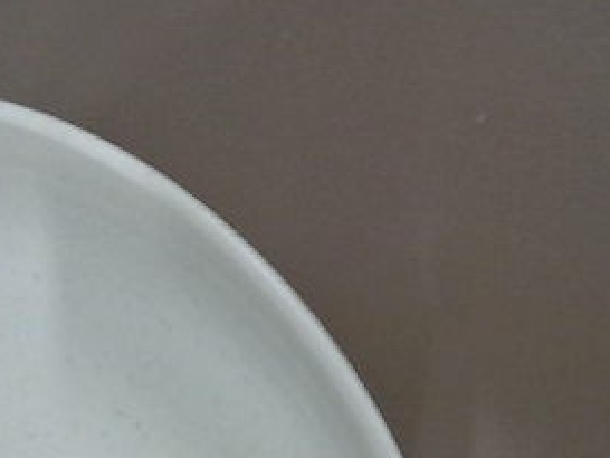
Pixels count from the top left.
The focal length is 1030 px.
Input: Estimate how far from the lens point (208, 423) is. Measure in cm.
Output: Estimated at 20.3 cm.
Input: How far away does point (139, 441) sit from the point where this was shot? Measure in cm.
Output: About 20.6 cm from the camera.
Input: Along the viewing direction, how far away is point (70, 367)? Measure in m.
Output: That's 0.207 m.
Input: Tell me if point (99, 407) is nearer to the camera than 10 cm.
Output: no
